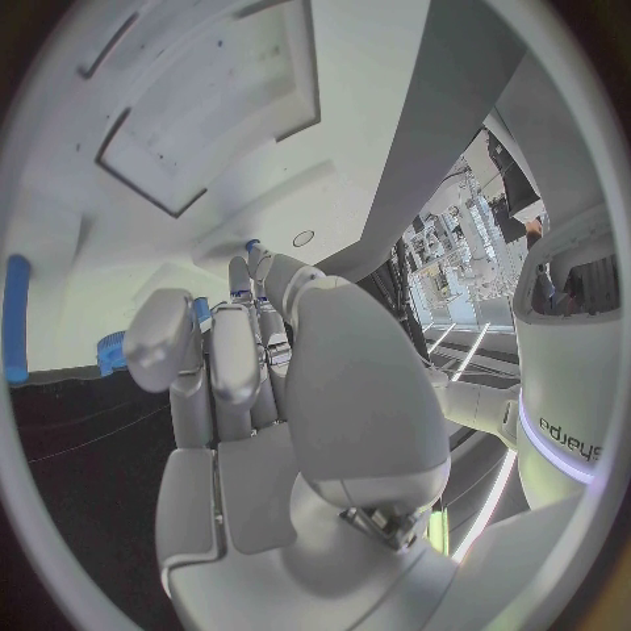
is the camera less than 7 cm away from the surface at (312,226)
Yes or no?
no

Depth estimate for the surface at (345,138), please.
Its depth is about 8.4 cm.

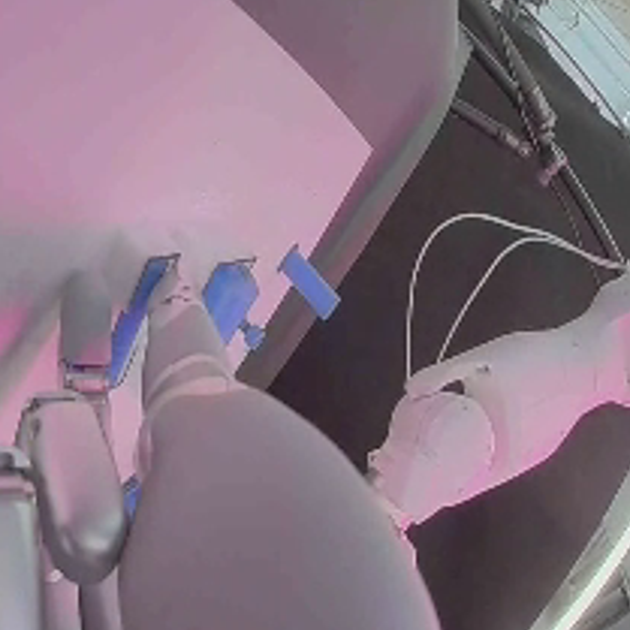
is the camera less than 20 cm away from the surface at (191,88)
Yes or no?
yes

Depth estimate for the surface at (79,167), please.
Its depth is about 8.8 cm.

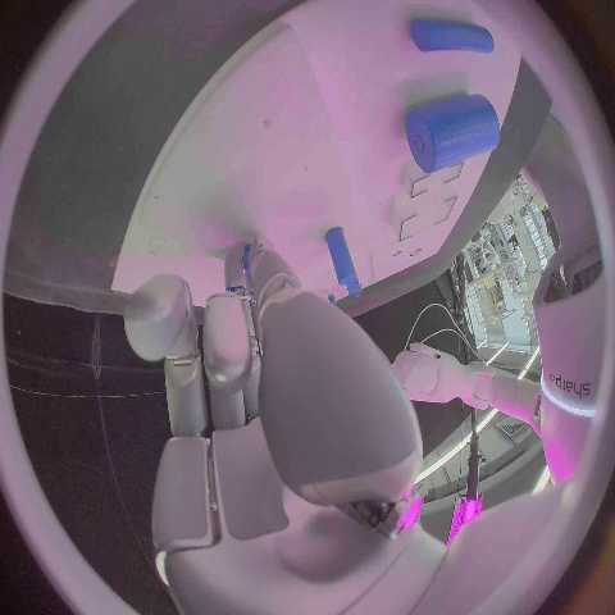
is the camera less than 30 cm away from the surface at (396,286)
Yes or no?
no

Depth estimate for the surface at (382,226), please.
Its depth is about 17.6 cm.

